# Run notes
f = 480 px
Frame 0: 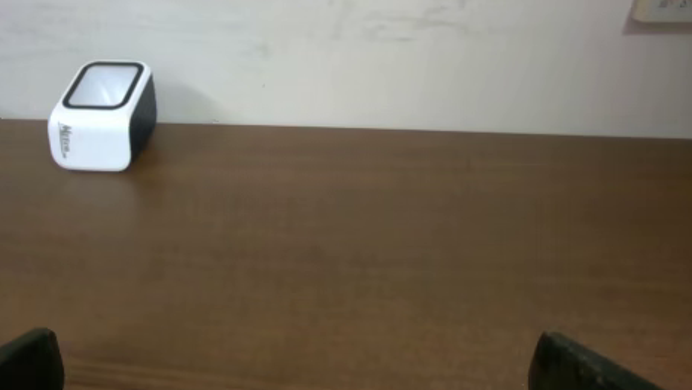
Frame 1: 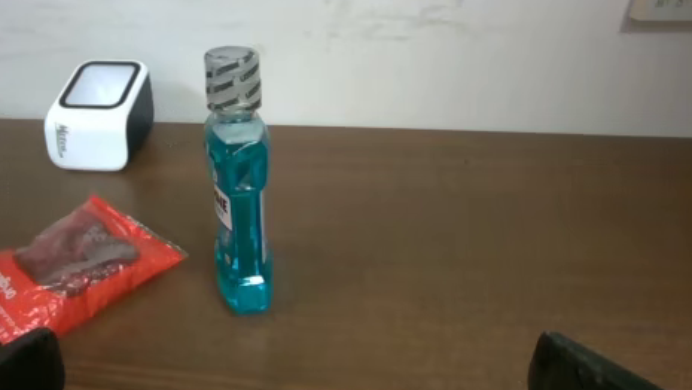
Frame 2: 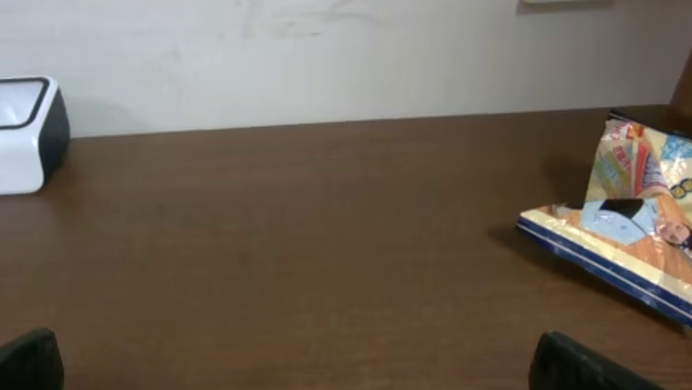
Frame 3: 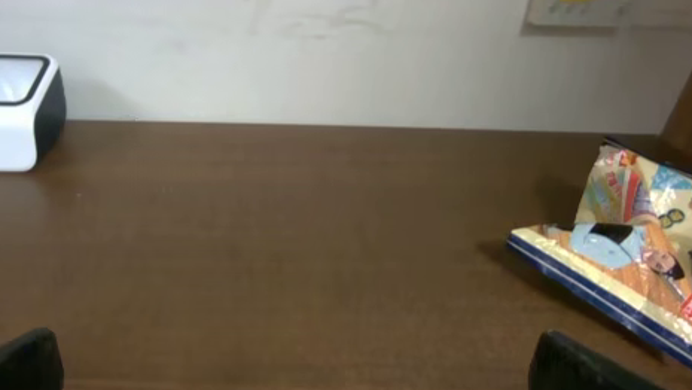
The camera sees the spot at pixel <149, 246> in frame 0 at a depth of 396 mm.
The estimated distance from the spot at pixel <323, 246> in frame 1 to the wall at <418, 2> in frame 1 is 316 mm.
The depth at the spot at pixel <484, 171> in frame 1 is 541 mm.
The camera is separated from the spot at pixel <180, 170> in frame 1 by 510 mm.
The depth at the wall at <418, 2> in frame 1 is 554 mm.
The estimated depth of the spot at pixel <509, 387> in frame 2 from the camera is 298 mm.
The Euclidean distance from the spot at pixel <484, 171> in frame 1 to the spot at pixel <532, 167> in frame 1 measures 58 mm.
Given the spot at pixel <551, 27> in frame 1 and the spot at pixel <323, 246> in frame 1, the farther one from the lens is the spot at pixel <551, 27> in frame 1.
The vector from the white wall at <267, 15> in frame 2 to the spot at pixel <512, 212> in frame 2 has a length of 343 mm.
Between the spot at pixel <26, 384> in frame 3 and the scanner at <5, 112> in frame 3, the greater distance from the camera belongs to the scanner at <5, 112> in frame 3.
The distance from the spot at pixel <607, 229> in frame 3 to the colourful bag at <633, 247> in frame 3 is 19 mm.
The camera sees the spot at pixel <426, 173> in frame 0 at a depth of 533 mm.
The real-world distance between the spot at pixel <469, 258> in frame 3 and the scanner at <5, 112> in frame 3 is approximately 454 mm.
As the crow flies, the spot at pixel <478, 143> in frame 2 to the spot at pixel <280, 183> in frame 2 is 246 mm.
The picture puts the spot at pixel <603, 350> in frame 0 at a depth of 334 mm.
